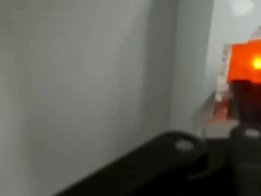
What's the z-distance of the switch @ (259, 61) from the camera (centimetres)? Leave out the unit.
17.1
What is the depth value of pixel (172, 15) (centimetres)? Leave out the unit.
19.7
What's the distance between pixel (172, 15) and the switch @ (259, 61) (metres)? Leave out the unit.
0.044
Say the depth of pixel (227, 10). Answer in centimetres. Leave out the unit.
15.3
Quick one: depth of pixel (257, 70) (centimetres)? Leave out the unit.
17.4
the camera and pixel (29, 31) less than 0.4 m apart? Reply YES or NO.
YES
